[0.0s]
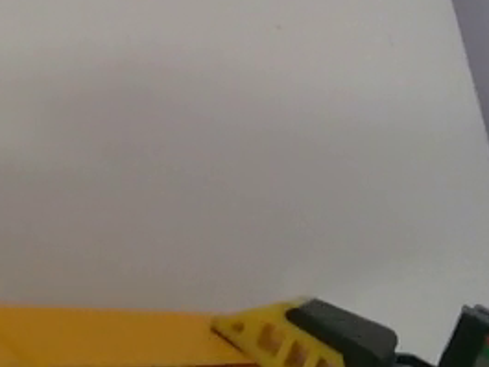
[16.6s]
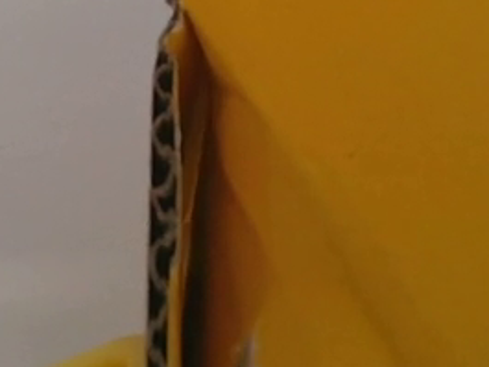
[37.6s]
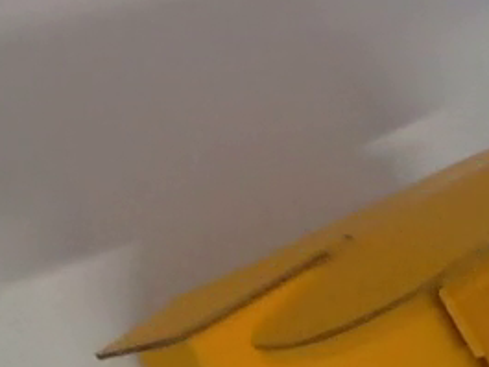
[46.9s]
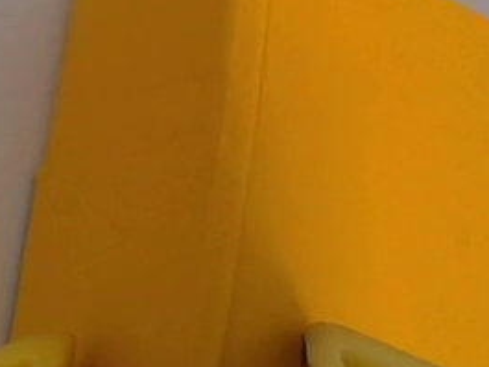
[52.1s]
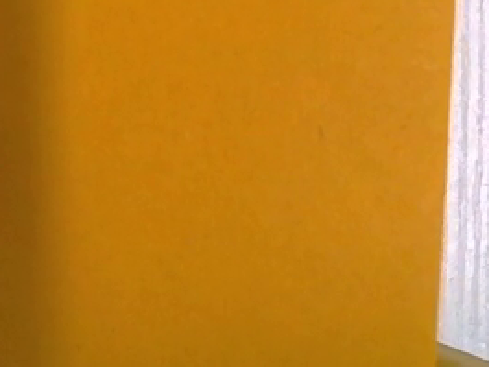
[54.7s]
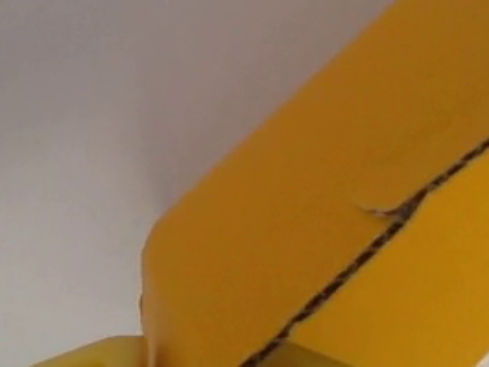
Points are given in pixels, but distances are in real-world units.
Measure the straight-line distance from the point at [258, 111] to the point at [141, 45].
40 mm.
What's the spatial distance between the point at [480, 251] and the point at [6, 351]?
137 mm.
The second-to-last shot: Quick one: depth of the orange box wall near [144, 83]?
60 mm.
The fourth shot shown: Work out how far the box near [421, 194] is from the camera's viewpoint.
118 mm.
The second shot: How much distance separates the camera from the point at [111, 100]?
251 mm.
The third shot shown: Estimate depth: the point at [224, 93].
322 mm.
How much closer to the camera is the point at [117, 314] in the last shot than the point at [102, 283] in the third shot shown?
60 mm.
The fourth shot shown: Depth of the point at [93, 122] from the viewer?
104 mm.
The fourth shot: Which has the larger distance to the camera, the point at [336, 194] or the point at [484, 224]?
The point at [484, 224].
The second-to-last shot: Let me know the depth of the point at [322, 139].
64 mm.
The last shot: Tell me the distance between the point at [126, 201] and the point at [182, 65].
44 mm.
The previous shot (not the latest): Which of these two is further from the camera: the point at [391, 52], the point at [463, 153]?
The point at [463, 153].
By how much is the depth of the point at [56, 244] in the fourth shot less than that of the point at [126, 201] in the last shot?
108 mm.
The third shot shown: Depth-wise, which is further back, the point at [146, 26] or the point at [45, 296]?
The point at [146, 26].
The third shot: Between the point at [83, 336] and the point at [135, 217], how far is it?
50 mm.
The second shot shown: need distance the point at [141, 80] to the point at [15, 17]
50 mm.
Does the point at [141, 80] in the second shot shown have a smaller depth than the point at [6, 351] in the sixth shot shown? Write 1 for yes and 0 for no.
0
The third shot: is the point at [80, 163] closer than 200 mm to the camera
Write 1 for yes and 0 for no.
0
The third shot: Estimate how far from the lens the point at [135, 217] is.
286 mm.
